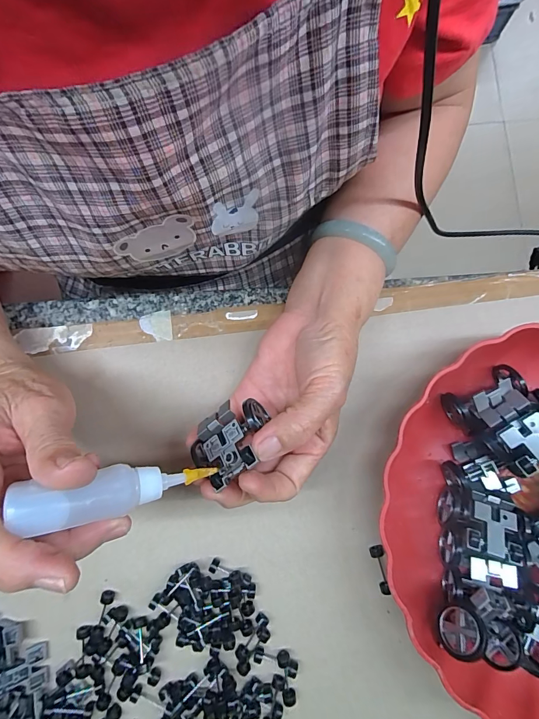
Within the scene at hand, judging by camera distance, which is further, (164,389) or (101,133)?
(164,389)

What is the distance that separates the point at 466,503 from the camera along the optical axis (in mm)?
238

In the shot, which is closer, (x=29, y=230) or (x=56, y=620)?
(x=29, y=230)

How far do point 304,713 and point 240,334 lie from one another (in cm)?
26.3

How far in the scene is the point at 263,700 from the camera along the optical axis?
24.1cm

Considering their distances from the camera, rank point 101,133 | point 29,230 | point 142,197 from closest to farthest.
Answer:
point 101,133
point 142,197
point 29,230

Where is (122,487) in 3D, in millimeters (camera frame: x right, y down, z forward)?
(-67, 58, 167)

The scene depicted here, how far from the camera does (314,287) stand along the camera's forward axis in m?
0.26

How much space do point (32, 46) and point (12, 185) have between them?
6.5cm

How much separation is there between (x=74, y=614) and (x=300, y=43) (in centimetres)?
37.2

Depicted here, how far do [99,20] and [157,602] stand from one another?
1.081 feet

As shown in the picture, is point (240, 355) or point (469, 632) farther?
point (240, 355)

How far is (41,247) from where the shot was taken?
226mm

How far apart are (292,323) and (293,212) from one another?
7.5 centimetres

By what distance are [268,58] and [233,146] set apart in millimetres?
41

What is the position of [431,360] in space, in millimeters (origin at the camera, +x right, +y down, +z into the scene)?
(123, 1, 278)

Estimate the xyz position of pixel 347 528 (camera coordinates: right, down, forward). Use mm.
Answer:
(56, 122, 262)

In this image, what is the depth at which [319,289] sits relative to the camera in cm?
25.5

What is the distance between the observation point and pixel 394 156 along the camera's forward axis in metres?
0.27

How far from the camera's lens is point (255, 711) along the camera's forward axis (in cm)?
23.7

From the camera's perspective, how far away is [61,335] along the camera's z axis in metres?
0.29

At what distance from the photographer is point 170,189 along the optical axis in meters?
0.19

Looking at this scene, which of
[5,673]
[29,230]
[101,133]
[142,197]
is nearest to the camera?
[101,133]
